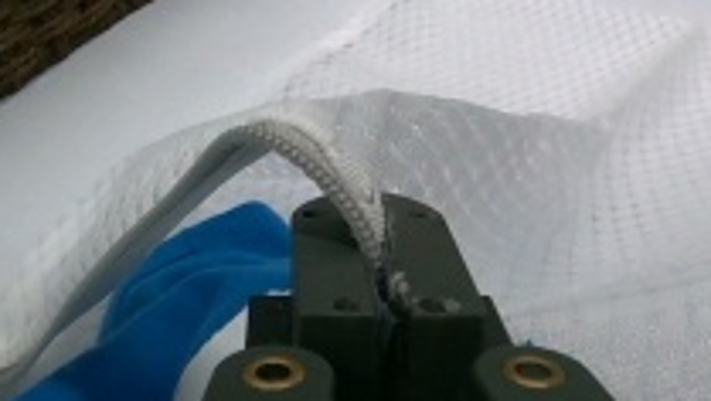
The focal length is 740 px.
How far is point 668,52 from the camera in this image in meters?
0.309

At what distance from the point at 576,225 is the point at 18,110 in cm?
22.3

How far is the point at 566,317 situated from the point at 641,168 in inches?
2.98

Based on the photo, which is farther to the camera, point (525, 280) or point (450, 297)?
point (525, 280)

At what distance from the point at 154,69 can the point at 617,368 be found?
0.223m

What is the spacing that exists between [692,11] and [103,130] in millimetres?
256

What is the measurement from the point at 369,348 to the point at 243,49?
0.871 ft

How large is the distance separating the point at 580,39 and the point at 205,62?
0.160 meters

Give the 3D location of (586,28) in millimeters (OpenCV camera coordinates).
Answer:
(99, -73, 325)

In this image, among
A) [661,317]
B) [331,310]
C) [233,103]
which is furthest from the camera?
[233,103]

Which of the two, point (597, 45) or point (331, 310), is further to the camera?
point (597, 45)

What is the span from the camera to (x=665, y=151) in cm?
26.4

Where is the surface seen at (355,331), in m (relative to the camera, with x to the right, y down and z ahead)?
(0.000, 0.014, 0.080)

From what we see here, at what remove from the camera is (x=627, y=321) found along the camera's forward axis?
20.8cm

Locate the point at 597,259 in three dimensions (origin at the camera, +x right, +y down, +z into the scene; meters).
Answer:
(0.073, 0.018, 0.227)

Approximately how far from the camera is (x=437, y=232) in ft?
0.330

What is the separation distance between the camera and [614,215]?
9.49 inches

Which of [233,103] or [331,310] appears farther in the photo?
[233,103]

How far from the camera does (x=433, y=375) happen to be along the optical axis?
79mm

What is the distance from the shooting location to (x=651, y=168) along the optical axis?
0.258 meters

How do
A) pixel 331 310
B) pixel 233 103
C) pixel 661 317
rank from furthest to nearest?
pixel 233 103
pixel 661 317
pixel 331 310

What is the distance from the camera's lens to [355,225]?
9.8cm

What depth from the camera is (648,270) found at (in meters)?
0.222
